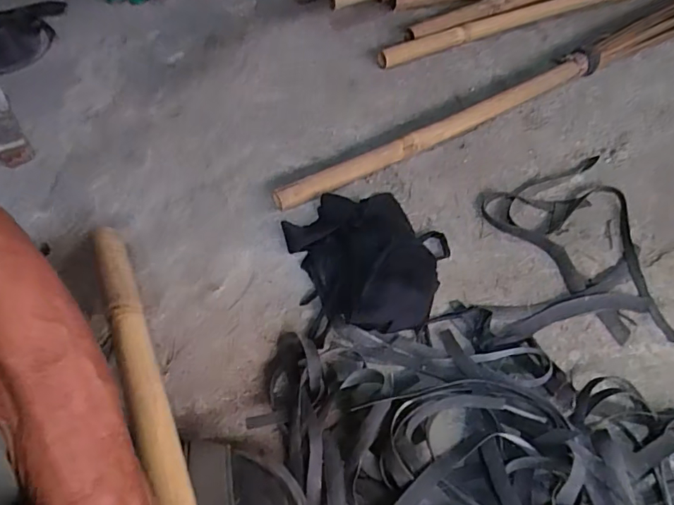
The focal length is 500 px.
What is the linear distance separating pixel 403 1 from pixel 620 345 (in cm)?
72.1

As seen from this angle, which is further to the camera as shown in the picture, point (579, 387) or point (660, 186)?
point (660, 186)

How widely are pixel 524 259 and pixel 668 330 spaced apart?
0.169 m

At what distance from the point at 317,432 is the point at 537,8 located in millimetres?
866

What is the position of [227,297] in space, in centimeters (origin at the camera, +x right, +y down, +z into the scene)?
(-12.7, 5.3, 58.0)

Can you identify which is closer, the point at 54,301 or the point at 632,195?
the point at 54,301

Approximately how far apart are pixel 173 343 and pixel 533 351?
0.388 meters

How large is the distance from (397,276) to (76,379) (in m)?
0.335

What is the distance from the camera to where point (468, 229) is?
63.6 cm

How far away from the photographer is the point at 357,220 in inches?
23.54

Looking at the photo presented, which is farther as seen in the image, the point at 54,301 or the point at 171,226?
the point at 171,226

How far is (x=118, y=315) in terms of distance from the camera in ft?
1.576

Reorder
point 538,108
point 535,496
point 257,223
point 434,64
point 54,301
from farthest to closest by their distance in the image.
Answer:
point 434,64 > point 538,108 > point 257,223 > point 535,496 > point 54,301

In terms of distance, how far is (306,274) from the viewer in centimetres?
59.7

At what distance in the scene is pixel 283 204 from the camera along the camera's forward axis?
0.646 meters

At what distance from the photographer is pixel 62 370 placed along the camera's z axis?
285mm

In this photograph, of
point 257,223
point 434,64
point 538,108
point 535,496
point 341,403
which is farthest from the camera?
point 434,64

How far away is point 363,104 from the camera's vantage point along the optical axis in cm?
82.2

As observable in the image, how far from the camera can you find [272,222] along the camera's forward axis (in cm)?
65.0

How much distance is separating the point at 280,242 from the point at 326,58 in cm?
45.0

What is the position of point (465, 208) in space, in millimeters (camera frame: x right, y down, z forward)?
(169, -58, 656)

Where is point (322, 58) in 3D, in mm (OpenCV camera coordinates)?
(-27, -352, 907)

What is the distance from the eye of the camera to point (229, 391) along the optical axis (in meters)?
0.520
